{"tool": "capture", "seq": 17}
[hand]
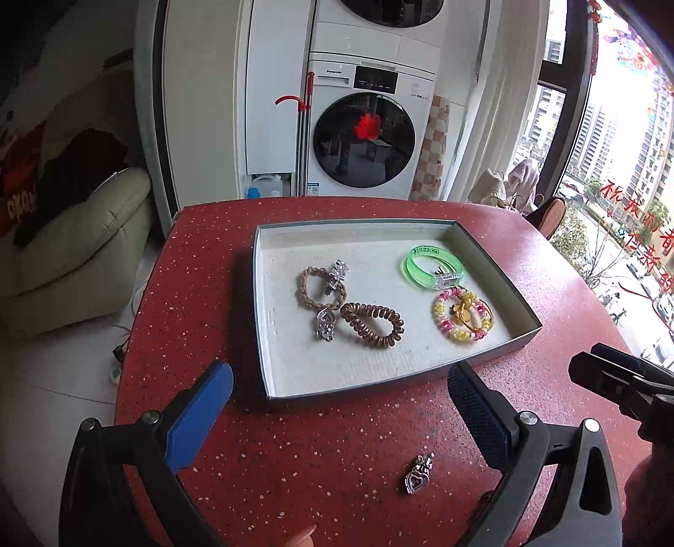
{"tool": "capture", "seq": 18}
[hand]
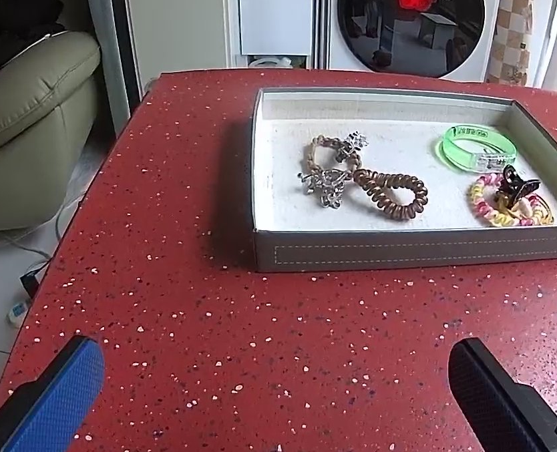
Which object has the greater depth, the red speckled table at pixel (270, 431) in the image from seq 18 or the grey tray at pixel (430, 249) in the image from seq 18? the grey tray
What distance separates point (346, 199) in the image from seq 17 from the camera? around 443 millimeters
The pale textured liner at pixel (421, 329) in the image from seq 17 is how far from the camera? around 250 millimeters
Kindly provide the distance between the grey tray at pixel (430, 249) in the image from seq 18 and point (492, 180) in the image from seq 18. around 127 millimeters
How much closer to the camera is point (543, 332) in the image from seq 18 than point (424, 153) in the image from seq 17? 998 millimeters
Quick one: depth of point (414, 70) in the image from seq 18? around 1276 millimeters
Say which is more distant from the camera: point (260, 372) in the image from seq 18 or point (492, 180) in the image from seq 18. point (492, 180) in the image from seq 18
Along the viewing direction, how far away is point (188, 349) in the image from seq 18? around 225 millimeters
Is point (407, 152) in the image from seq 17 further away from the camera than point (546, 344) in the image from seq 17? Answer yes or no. yes
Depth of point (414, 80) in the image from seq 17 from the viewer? around 872 millimeters
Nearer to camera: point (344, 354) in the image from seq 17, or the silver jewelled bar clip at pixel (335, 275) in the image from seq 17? point (344, 354) in the image from seq 17
